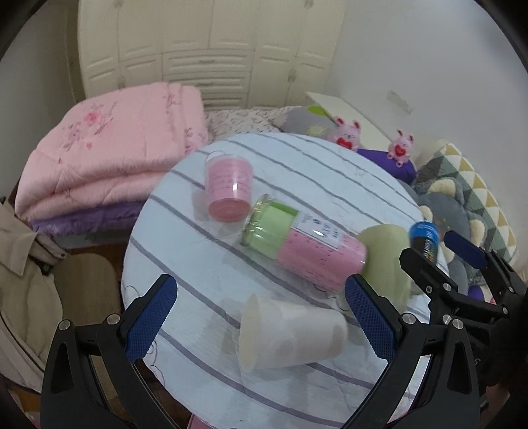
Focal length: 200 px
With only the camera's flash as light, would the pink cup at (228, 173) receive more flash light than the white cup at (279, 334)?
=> No
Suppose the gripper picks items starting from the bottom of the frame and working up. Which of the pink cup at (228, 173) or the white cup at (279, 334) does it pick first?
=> The white cup
